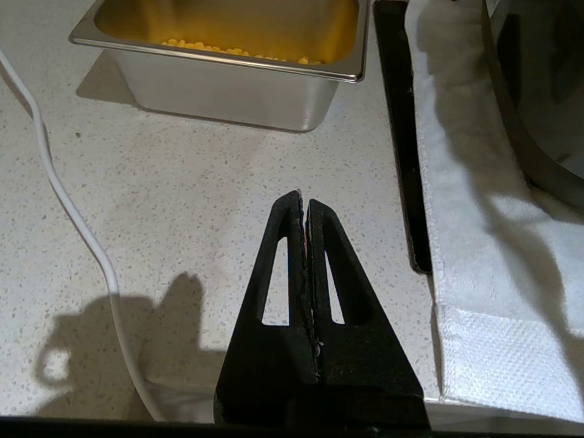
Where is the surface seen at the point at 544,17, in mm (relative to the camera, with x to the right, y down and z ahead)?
(204, -164, 338)

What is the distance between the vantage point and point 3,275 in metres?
0.296

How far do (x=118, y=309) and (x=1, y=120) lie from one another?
0.258m

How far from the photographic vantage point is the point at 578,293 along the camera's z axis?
33.6cm

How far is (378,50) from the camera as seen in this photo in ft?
1.655

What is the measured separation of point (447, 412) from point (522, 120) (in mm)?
262

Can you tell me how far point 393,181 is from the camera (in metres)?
0.388

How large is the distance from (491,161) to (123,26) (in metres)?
0.390

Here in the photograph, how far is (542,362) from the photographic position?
0.990ft

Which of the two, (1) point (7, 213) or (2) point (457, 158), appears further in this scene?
(2) point (457, 158)

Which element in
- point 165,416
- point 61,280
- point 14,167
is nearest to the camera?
point 165,416

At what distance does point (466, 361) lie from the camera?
0.974 ft

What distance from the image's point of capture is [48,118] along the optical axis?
15.45 inches

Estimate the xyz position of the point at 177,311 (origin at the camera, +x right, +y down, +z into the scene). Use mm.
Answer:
(-88, 71, 295)

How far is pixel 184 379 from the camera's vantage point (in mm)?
269

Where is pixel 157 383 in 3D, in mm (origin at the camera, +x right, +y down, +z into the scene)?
(-94, 115, 266)

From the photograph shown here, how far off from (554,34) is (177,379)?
389 millimetres

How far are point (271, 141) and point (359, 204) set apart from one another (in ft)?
0.365

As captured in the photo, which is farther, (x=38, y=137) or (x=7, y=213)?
(x=38, y=137)

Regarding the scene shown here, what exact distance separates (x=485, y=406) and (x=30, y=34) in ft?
2.004

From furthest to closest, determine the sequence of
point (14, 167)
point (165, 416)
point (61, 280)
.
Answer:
point (14, 167) > point (61, 280) > point (165, 416)

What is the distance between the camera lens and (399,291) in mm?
325

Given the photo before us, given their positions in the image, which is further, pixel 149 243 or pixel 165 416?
pixel 149 243
